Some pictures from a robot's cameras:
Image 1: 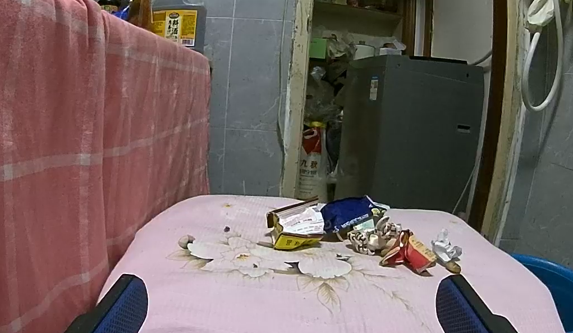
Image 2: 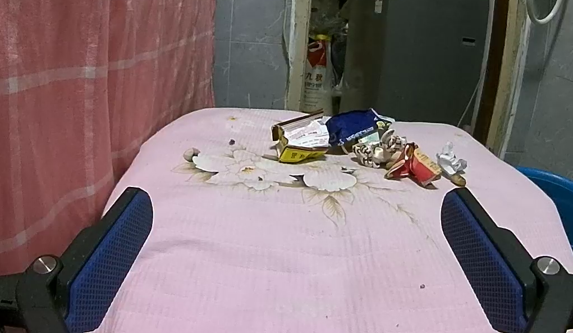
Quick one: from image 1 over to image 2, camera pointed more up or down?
down
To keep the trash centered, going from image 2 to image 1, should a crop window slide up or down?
down
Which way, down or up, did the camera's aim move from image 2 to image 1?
up
